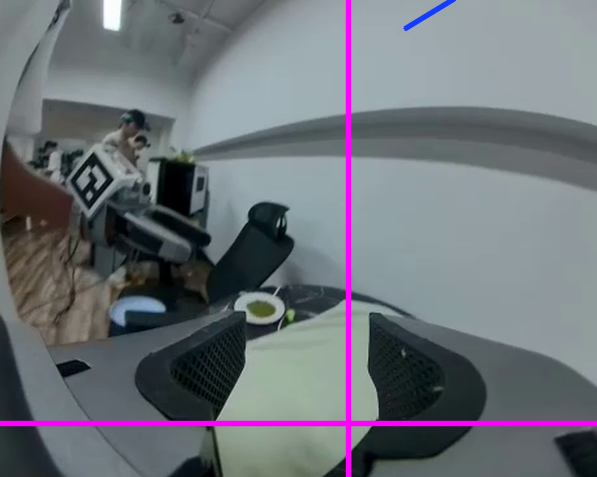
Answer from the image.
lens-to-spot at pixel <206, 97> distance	199.6 centimeters
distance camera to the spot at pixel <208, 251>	238.7 centimeters
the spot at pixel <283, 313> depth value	59.5 centimeters
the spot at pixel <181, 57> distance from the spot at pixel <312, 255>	401.1 centimeters
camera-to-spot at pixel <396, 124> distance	70.0 centimeters
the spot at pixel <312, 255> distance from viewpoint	113.9 centimeters
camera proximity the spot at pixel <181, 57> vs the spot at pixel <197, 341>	The spot at pixel <197, 341>
